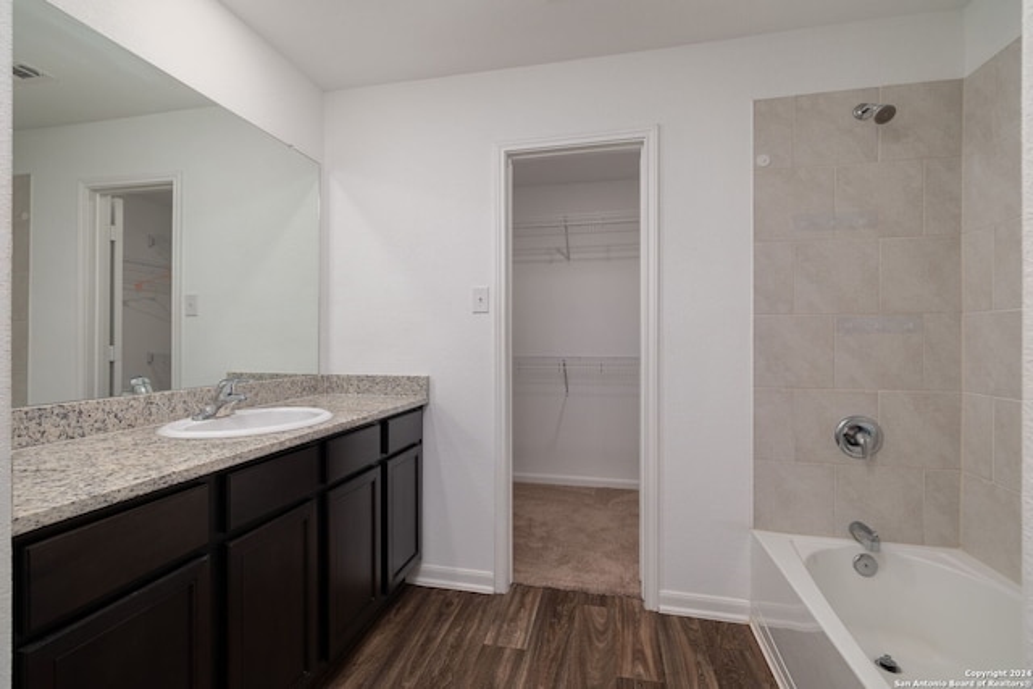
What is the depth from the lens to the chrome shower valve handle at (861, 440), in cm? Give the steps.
Edges: (834, 437), (883, 437)
Actual size across the view: about 18.8 cm
Size in pixels = 883 - 834 = 49 px
Focal length: about 450 px
Distance from the camera = focal length * actual size / size in pixels = 450 * 18.8 / 49 = 172.7 cm
